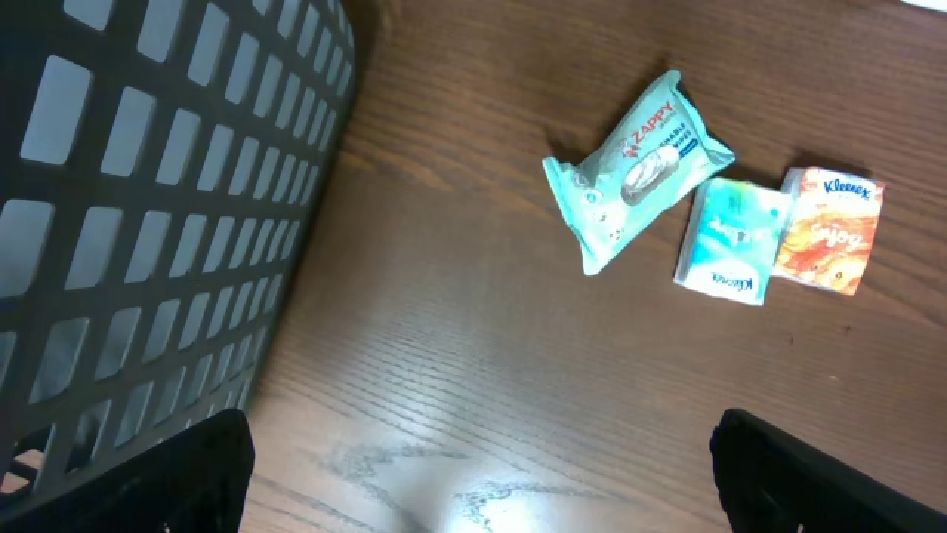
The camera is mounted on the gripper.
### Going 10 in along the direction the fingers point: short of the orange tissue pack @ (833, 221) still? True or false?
False.

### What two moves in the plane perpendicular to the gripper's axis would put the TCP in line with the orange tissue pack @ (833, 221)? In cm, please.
Right: 22.2 cm, down: 3.2 cm.

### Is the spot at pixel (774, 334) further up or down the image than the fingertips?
Up.

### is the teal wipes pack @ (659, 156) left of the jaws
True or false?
False.

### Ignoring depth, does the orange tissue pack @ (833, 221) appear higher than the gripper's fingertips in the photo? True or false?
True.

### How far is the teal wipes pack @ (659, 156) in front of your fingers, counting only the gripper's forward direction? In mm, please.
226 mm.

